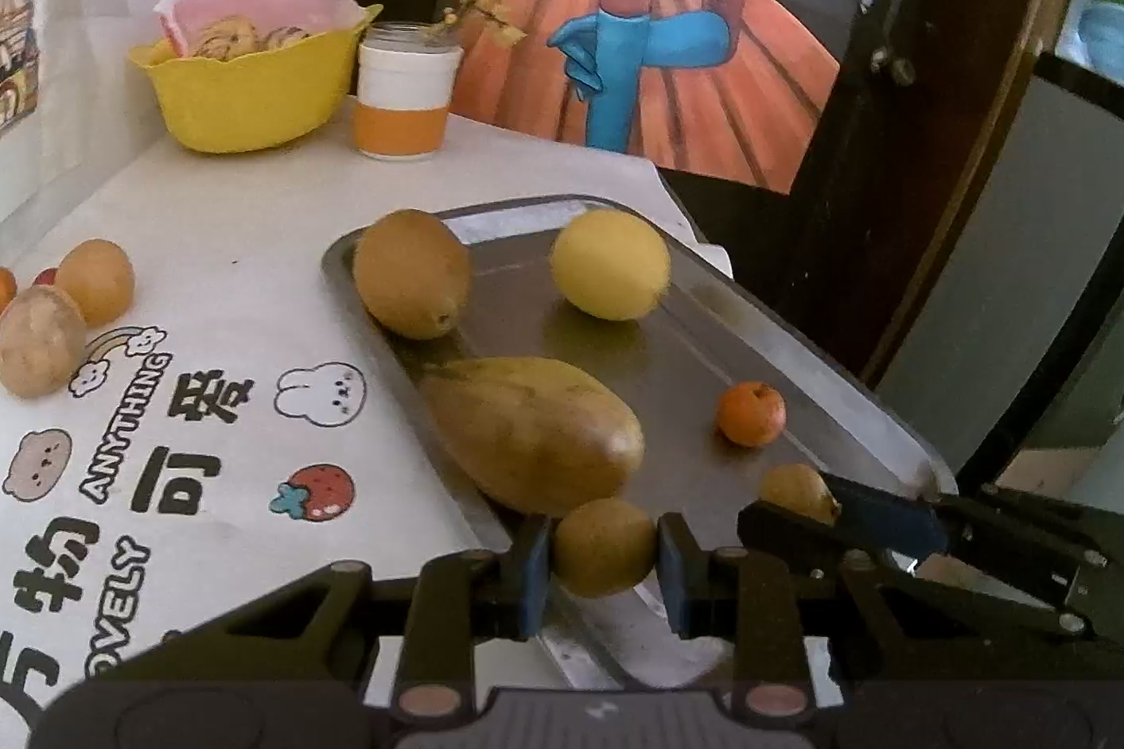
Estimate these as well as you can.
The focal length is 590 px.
If the white-and-orange jar shifted slightly left in the frame, would the horizontal distance between the white-and-orange jar and the lemon shrink?

no

To close the gap between the white-and-orange jar and the small round yellow-brown fruit at pixel (604, 535) by moving only the white-and-orange jar, which way should the arm slide it in the image, left or right?

right

If you rotated the image a half turn, which side of the brown oval fruit at pixel (412, 273) would the lemon be on, right or left?

left

If you faced the camera, which of your ears, left or right, would be nearer to the small orange at pixel (750, 413)?

left

If I'm facing the camera, should I look to my right or left of the long yellow-brown fruit at pixel (535, 432) to find the small orange at pixel (750, 413)?

left

If a point cloud filter discards everything nearer than a cutoff distance, which of the lemon or the small round yellow-brown fruit at pixel (604, 535) could survive while the other is cut?

the lemon

